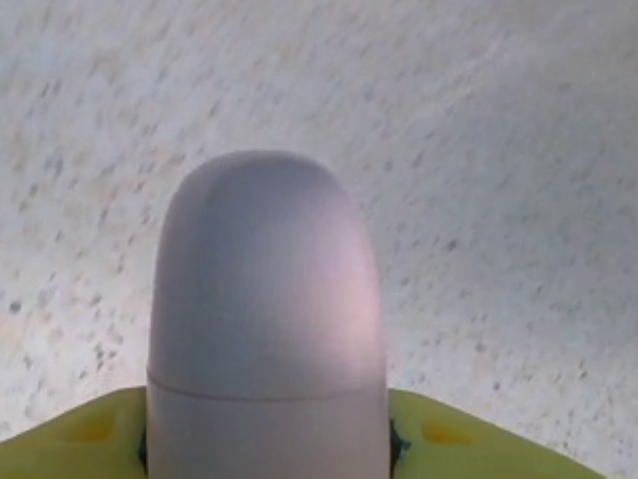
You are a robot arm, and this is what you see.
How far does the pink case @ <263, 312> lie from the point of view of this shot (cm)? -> About 6.5 centimeters.
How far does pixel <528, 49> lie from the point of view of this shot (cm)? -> About 47.6 centimeters.
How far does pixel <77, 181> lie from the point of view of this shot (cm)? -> About 24.1 centimeters.
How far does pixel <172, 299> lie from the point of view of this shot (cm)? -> About 6.8 centimeters.
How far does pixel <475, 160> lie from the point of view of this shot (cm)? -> About 40.0 centimeters.
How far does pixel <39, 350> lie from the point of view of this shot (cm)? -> About 22.0 centimeters.
